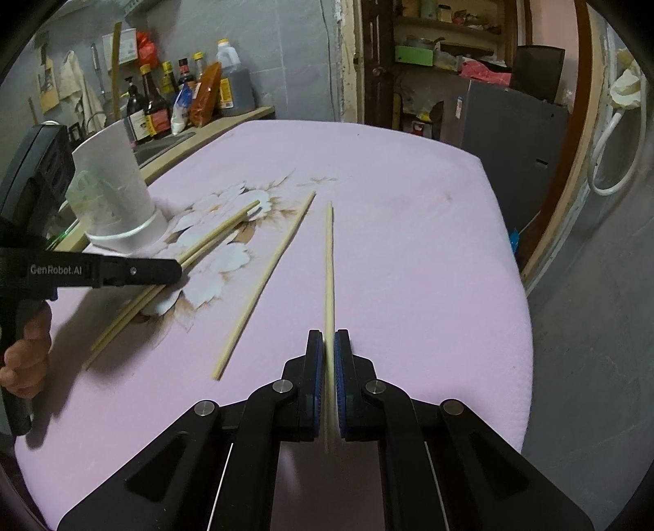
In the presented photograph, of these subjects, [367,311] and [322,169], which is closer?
[367,311]

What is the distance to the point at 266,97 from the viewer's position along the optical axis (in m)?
0.596

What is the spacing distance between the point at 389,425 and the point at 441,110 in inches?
61.73

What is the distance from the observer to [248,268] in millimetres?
180

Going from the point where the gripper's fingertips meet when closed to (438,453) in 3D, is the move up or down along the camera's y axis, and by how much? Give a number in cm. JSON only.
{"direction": "down", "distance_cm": 1.8}

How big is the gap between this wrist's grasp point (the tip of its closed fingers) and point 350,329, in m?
0.018

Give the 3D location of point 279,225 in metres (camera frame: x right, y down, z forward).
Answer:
(-0.039, -0.041, 0.211)

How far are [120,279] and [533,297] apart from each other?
3.662ft

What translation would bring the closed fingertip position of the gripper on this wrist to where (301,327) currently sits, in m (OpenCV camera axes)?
(-0.015, -0.005, 0.014)

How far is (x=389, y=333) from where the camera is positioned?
0.136 metres

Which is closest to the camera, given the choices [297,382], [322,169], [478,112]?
[297,382]

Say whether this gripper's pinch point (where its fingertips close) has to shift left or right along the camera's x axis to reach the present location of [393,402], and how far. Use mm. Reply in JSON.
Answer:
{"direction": "right", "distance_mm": 21}

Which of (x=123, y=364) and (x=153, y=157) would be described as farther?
(x=153, y=157)

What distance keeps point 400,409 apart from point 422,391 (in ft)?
0.178

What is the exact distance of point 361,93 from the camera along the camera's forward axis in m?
0.550

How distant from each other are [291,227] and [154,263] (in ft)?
0.369

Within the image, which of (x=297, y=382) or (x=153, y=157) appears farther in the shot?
(x=153, y=157)

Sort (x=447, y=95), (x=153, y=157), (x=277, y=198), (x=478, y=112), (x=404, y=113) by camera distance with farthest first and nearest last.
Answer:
(x=404, y=113) > (x=447, y=95) > (x=478, y=112) > (x=153, y=157) > (x=277, y=198)

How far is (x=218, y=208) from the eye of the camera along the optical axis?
23.3cm

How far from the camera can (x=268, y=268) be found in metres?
0.178

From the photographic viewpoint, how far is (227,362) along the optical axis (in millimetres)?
130

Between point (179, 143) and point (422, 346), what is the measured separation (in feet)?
2.039

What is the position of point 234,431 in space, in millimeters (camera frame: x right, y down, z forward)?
(-27, 48, 62)

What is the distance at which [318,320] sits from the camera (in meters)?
0.146

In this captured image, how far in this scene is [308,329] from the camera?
5.60 inches

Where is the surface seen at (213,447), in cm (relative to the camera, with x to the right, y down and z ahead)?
(-3.2, 5.0, 5.4)

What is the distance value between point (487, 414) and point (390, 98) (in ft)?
5.172
